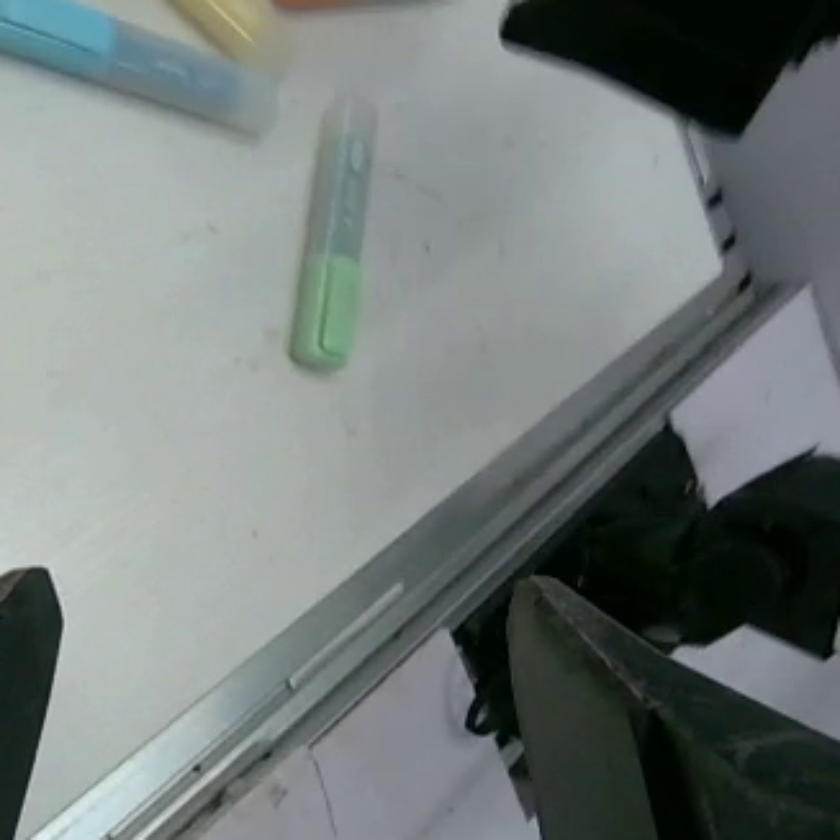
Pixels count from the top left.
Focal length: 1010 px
Question: What's the spacing between the jaw tips and the blue highlighter located at column 21, row 21?
Answer: 10.5 inches

Question: What's the spacing between the jaw tips and the green highlighter located at column 330, row 273?
Answer: 11.4 inches

